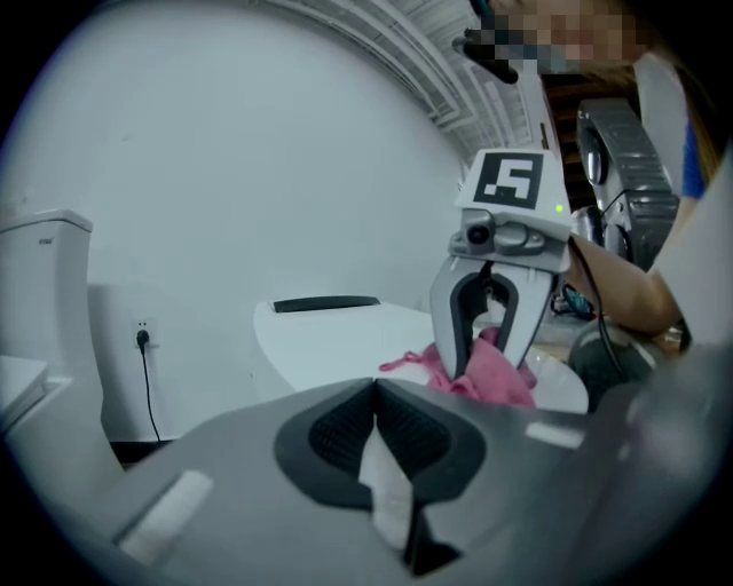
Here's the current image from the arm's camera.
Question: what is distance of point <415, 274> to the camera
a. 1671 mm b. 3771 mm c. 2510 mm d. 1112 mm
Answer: d

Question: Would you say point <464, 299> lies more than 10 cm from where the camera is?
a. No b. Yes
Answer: b

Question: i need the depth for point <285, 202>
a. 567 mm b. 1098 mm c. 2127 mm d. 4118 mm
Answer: a

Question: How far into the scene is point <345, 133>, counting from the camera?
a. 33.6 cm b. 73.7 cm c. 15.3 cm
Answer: b

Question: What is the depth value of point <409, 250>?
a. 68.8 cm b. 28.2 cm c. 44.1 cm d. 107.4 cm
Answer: d

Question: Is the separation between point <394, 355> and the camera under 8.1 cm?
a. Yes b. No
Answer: b

